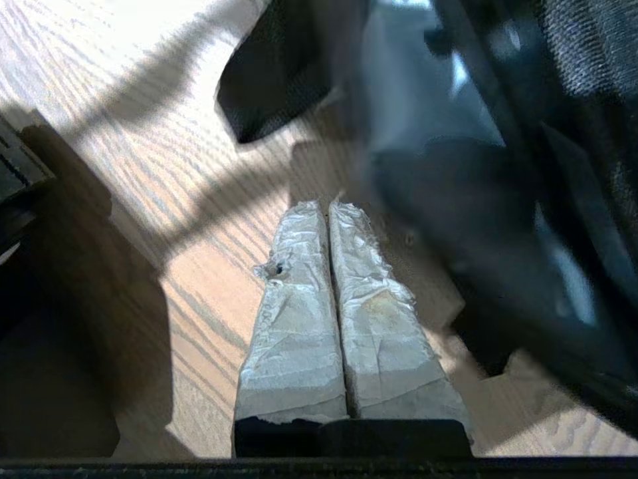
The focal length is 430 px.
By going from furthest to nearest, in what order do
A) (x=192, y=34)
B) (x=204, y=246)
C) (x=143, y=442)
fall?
(x=143, y=442) > (x=204, y=246) > (x=192, y=34)

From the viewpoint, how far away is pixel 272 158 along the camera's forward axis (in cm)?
30.0

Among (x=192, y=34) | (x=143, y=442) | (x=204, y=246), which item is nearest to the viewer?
(x=192, y=34)

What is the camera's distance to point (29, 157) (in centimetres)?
27.5

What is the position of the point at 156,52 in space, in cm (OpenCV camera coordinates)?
(-10.8, -12.4, 27.5)

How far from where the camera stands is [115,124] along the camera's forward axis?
0.996 ft

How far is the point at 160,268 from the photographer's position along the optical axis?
361mm

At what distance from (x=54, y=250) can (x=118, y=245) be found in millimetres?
64

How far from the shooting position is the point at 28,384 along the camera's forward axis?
31.1cm

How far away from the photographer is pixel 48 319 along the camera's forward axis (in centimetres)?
36.7

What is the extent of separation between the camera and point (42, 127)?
12.26 inches

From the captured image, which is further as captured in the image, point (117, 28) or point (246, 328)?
point (246, 328)

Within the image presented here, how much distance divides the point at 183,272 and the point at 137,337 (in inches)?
3.97

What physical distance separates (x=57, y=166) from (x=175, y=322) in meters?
0.168

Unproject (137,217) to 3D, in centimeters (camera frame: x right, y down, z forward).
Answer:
(-14.9, -1.8, 34.0)

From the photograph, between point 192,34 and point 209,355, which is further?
point 209,355

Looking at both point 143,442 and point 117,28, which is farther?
point 143,442

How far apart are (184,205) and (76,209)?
98 mm

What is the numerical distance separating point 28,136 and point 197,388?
27.9cm

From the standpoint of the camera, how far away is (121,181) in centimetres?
32.6

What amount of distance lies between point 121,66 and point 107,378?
31.6cm

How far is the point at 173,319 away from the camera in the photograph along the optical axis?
0.389 metres

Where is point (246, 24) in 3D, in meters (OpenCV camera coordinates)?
(-0.046, -0.133, 0.262)
